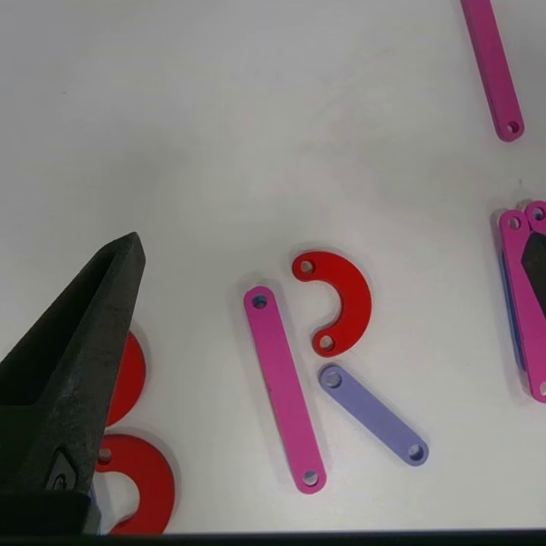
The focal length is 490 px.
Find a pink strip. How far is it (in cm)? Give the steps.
Location: (289, 406)
Endpoints: (254, 288), (313, 492)
Apparent size = sqrt((313 - 254)^2 + (492 - 288)^2) = 212 px
Actual size ≈ 13.2 cm
Depth = focal length * actual size / apparent size = 490 * 13.2 / 212 = 30.5 cm
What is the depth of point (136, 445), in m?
0.294
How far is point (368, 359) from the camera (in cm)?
32.1
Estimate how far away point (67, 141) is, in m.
0.313
